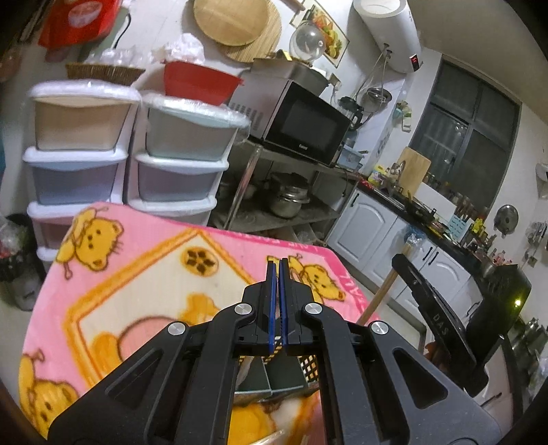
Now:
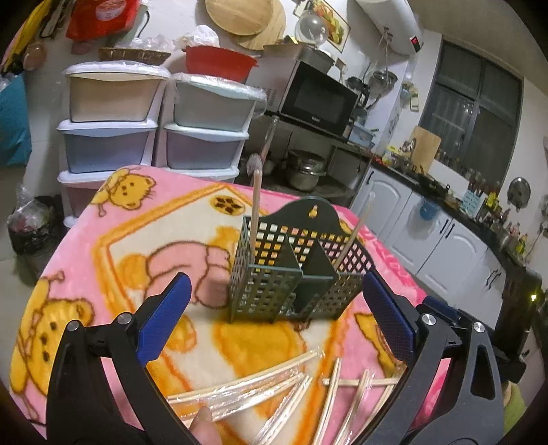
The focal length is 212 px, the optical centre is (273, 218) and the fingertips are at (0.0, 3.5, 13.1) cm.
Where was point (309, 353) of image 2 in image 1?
[278, 433]
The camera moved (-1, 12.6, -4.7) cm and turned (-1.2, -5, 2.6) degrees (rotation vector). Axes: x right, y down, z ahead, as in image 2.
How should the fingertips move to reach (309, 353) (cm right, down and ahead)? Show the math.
Match in image 1: (278, 433)
Lens distortion: too large to triangulate
Depth ≈ 23.7 cm
Right of the camera ≈ 4.8 cm
Down from the camera ≈ 18.0 cm
Offset = (right, down, depth) − fingertips = (4.8, 18.0, 23.7) − (0.0, 3.5, 13.1) = (4.8, 14.5, 10.6) cm
Would the fingertips close on that exact spot? no
